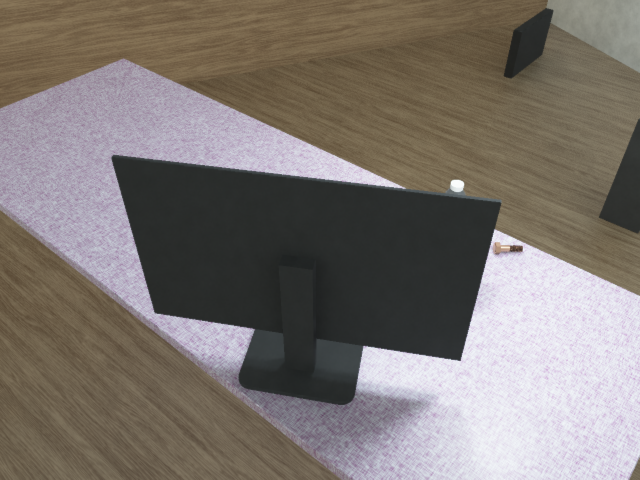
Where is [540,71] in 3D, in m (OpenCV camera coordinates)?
(1.320, -1.009, 3.554)

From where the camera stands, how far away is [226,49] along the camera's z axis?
3409 millimetres

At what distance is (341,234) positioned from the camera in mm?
908

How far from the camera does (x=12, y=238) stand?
243.3 centimetres

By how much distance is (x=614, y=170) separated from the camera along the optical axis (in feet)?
9.15

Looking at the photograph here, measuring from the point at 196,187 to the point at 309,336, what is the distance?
0.33m

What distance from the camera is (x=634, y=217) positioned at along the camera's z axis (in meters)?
2.42

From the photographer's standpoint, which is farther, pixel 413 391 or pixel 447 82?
pixel 447 82

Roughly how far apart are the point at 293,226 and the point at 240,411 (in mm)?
1089

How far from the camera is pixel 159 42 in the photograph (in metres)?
3.24

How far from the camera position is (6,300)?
2.18 metres

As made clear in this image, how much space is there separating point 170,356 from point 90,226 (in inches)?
27.29

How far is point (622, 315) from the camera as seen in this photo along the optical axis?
1230 mm

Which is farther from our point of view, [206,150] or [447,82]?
[447,82]

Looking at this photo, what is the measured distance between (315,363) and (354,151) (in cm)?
192.0

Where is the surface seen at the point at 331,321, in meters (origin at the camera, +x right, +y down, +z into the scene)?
(0.020, 0.144, 1.047)

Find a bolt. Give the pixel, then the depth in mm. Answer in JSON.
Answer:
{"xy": [506, 248], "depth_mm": 1357}

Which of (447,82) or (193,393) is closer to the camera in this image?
(193,393)
